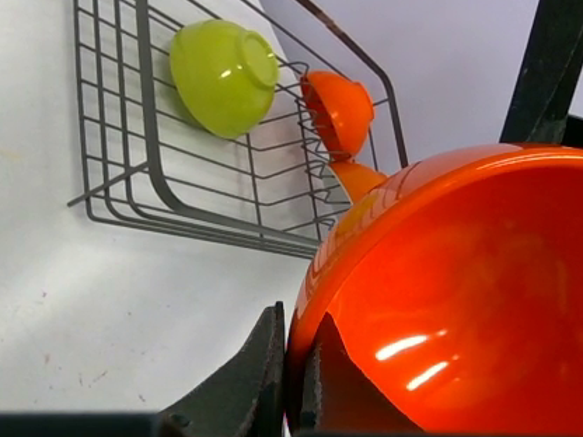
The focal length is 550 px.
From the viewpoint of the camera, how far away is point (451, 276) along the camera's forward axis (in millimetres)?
171

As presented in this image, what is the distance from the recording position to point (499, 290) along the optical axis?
17.3 centimetres

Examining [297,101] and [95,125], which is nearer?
[95,125]

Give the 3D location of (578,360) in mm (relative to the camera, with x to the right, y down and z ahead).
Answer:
(91, 45, 165)

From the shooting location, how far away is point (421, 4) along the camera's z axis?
27.06 inches

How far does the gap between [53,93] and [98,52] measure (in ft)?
0.168

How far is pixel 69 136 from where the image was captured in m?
0.419

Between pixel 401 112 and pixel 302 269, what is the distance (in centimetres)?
27.9

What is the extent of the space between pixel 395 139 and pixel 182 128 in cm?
31.7

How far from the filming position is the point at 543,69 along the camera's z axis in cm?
19.9

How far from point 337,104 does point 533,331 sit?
44.0 cm

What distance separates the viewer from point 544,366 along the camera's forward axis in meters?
0.171

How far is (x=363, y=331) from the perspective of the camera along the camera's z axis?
16.4 cm

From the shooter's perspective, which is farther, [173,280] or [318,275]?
[173,280]

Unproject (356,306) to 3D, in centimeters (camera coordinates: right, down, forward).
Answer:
(1.9, 2.6, 16.0)

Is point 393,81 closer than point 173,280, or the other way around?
point 173,280

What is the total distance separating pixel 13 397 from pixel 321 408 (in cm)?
31.1

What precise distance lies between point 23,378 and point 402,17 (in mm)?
592

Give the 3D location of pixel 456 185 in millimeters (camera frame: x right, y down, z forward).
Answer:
(34, -7, 112)

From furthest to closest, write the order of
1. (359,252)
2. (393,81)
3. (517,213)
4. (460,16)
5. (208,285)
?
(393,81) > (460,16) > (208,285) > (517,213) > (359,252)

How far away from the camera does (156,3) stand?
542mm

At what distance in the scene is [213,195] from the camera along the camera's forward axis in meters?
0.529

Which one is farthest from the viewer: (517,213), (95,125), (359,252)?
(95,125)
